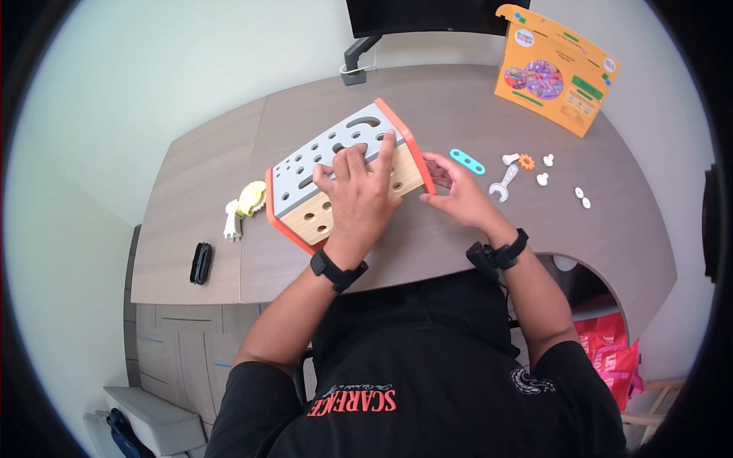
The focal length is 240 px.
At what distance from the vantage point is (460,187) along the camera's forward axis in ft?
1.060

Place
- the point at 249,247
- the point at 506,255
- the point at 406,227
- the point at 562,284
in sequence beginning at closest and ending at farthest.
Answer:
the point at 506,255, the point at 406,227, the point at 249,247, the point at 562,284

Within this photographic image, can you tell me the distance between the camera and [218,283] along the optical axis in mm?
491

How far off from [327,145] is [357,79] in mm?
562

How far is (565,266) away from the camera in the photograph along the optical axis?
0.988m

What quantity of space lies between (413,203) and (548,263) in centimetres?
110.1

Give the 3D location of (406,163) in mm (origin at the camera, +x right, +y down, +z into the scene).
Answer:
(64, -88, 329)

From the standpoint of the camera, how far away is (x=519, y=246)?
0.290 m

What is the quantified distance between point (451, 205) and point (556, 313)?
249 mm

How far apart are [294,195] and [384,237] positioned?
212 mm

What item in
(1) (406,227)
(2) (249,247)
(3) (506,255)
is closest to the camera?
(3) (506,255)

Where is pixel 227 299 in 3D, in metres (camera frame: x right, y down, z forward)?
(-0.322, 0.180, 0.471)

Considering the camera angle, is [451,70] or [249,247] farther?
[451,70]

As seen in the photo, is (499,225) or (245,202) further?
(245,202)

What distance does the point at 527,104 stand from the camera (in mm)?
602

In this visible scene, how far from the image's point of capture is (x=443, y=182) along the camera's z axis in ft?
1.345

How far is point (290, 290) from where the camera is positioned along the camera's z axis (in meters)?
0.319

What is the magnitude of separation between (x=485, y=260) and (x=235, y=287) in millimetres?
530

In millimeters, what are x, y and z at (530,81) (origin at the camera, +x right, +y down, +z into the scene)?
(561, -475, 525)

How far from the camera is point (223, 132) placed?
74.8 centimetres

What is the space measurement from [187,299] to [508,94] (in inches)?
47.12

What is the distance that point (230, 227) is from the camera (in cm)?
50.9
